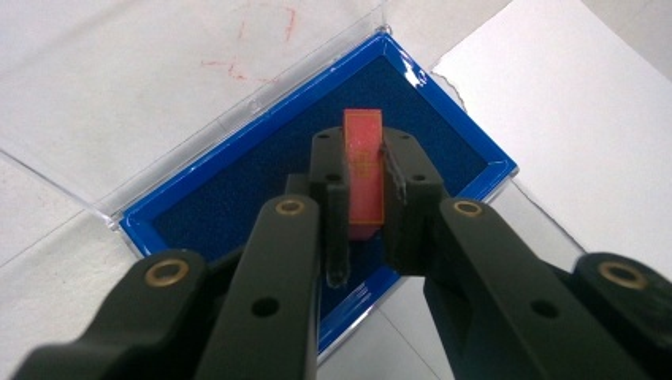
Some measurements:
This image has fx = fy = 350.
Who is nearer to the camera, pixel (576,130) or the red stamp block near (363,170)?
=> The red stamp block near (363,170)
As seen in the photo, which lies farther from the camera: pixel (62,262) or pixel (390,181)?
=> Pixel (62,262)
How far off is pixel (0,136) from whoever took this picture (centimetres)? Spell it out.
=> Fourteen centimetres
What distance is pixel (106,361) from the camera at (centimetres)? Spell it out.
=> Four centimetres
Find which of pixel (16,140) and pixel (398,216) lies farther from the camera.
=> Pixel (16,140)
